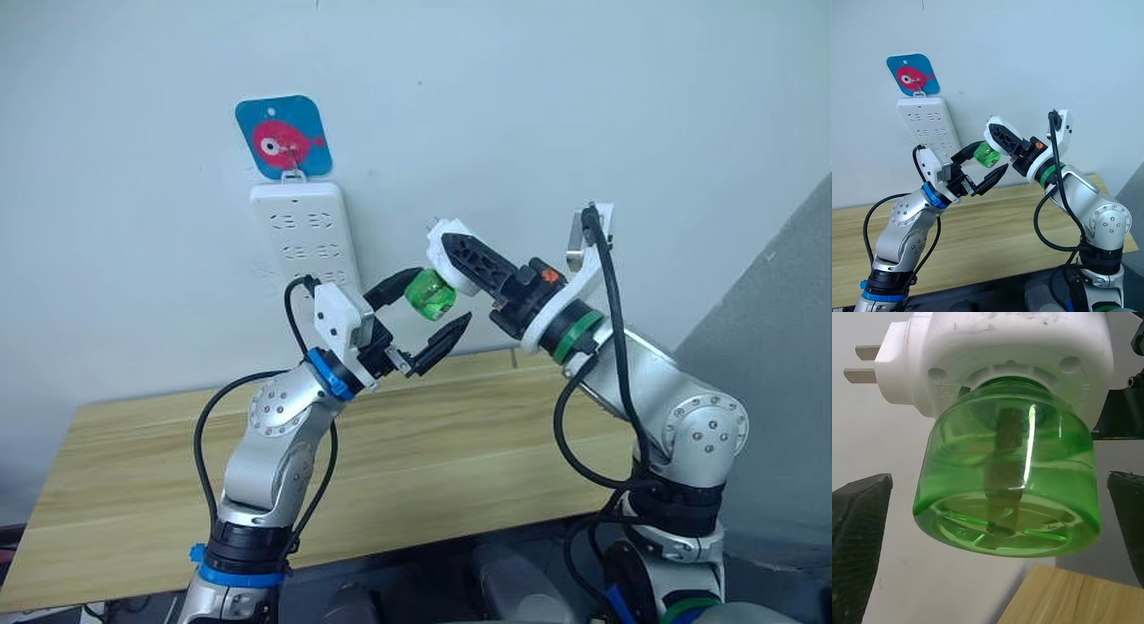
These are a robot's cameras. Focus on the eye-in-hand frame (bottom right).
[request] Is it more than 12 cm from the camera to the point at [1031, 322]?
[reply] no
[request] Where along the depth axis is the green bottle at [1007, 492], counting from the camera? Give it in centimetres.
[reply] 6.7
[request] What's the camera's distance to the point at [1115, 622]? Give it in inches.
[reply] 16.9
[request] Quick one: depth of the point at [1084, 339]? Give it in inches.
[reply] 3.0
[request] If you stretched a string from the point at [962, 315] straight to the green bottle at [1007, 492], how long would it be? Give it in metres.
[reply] 0.045
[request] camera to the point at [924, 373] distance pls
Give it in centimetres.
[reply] 8.4
